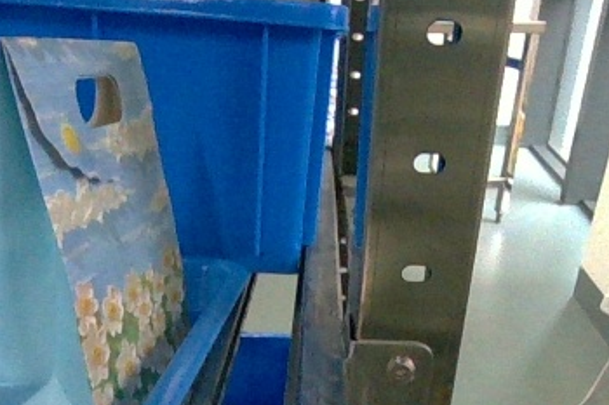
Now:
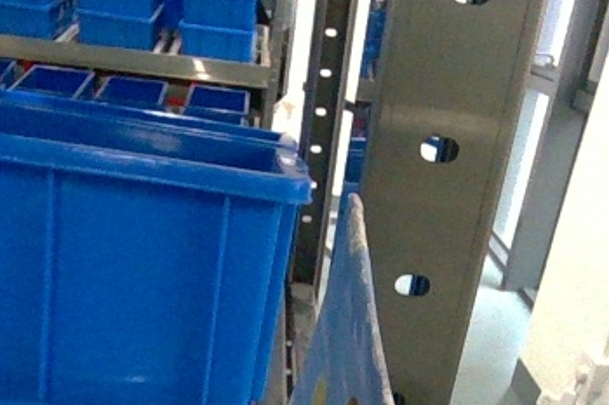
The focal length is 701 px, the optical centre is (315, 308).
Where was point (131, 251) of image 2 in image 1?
[177, 90]
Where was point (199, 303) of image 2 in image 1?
[245, 139]
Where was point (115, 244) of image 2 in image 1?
[161, 84]
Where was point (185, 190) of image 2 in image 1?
[223, 23]
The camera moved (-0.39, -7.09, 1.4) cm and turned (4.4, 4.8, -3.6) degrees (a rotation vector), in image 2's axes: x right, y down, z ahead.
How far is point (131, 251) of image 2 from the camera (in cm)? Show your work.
Match in image 1: (177, 90)
Lens distortion: small
With the camera's turn undone = (177, 90) rotated by (-4.4, -4.8, 3.6) degrees = (131, 134)
Parallax in y = 134 − 251 = -117 px
Pixels from centre = 134 − 308 = -174 px
Depth = (focal length × move down − pixels from centre × move ahead) ÷ parallax = (701 × (-7.09) − (-174) × 1.4) ÷ (-117) = (-4970.09 − (-243.6)) ÷ (-117) = -4726.49 ÷ (-117) = 40.4 cm
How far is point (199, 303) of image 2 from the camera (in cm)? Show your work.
Match in image 1: (245, 139)
Lens distortion: small
With the camera's turn undone = (245, 139) rotated by (-4.4, -4.8, 3.6) degrees = (196, 188)
Parallax in y = 188 − 303 = -115 px
Pixels from centre = 188 − 308 = -120 px
Depth = (focal length × move down − pixels from centre × move ahead) ÷ parallax = (701 × (-7.09) − (-120) × 1.4) ÷ (-115) = (-4970.09 − (-168)) ÷ (-115) = -4802.09 ÷ (-115) = 41.8 cm
